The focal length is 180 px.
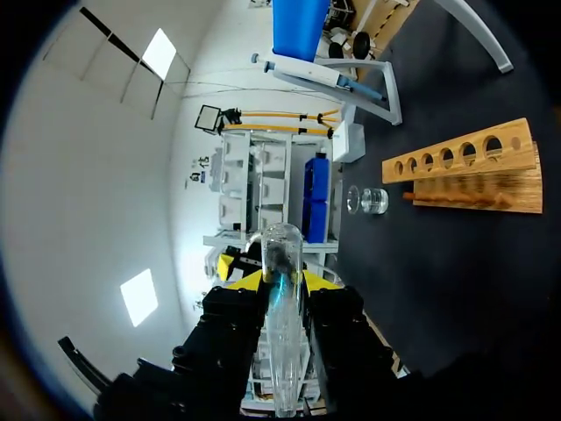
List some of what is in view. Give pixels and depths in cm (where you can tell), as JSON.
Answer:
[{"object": "rack", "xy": [465, 167]}, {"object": "tube", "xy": [282, 299], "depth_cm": 11.2}]

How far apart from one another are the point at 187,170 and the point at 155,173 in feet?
1.555

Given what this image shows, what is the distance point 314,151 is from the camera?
7.551 feet

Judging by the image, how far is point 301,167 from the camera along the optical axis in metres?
2.330

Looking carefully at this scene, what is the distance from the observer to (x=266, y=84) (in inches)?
88.22

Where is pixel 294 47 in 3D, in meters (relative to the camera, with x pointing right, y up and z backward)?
(0.016, 0.239, -0.206)

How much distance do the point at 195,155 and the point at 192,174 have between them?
10.72 inches

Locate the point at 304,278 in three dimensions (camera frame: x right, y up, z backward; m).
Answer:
(0.014, -0.050, -0.118)

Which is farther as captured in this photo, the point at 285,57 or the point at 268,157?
the point at 268,157

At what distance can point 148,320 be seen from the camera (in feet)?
5.240

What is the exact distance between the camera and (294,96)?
2.248 meters

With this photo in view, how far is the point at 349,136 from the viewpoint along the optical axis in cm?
48.9

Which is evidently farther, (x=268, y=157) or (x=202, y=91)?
(x=202, y=91)

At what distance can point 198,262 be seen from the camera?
2.406 metres

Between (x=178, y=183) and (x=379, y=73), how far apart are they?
2643mm

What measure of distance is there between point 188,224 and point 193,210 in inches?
8.84

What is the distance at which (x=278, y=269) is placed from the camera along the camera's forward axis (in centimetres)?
11.1

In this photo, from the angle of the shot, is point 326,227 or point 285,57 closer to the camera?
point 285,57
